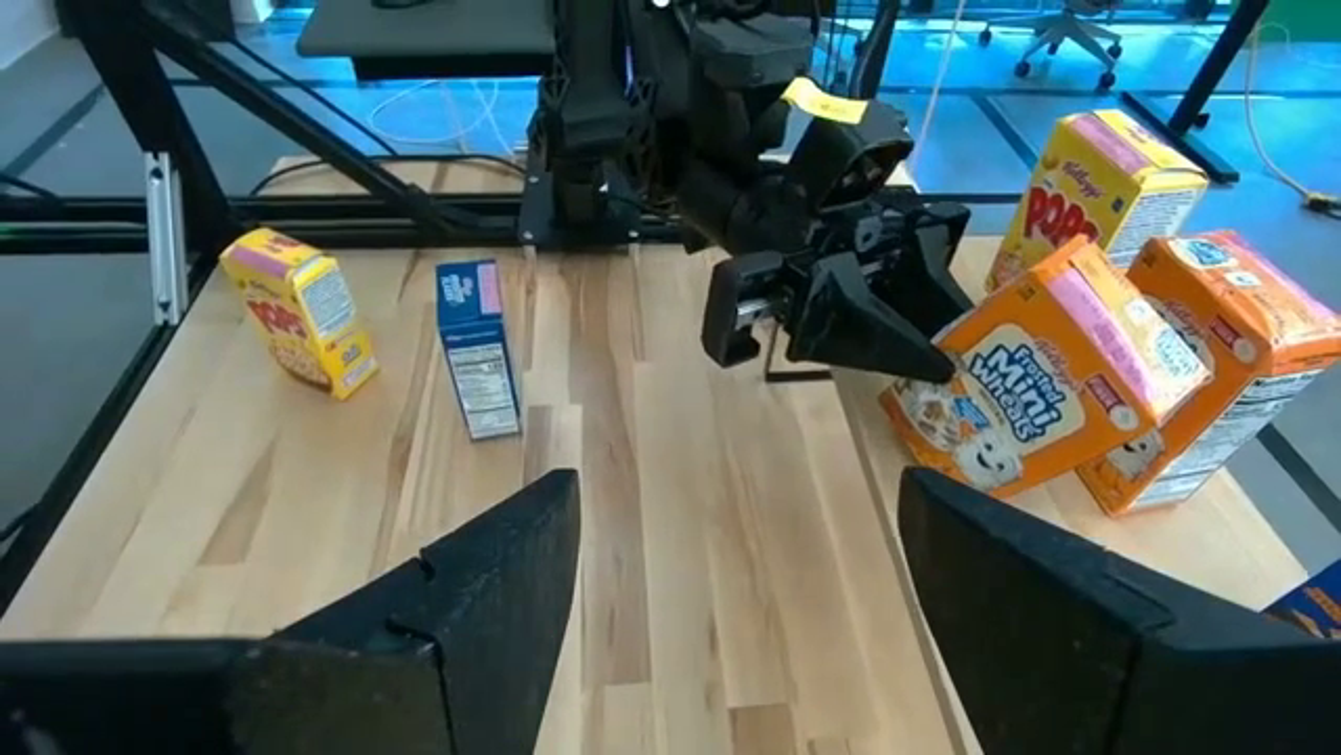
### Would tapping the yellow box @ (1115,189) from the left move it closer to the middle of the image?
No.

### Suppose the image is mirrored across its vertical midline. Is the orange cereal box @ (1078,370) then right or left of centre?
Left.

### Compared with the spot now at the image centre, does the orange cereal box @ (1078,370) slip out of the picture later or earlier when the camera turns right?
Later.

